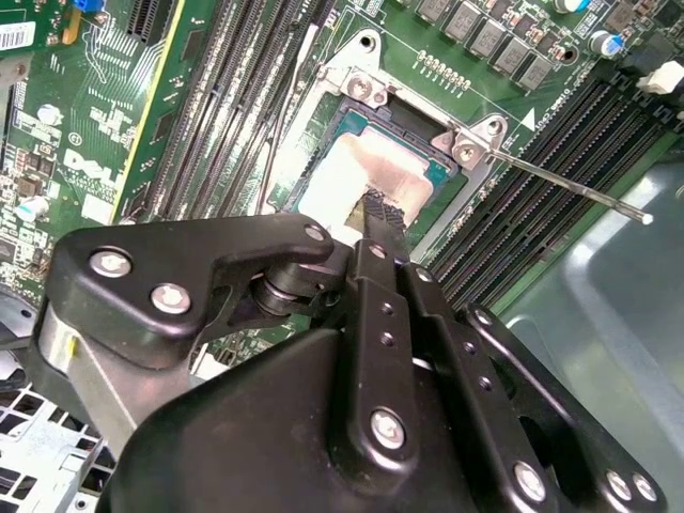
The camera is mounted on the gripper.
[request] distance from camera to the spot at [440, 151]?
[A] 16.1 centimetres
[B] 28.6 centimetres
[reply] A
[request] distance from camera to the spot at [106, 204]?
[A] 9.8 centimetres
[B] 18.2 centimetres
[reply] B
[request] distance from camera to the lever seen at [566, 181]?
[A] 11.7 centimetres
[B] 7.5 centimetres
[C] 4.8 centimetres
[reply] A
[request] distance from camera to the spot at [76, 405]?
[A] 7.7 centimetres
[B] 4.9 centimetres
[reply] A
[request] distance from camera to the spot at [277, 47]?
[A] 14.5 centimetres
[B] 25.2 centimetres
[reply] A
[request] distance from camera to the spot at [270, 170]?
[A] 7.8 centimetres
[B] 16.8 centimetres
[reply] B
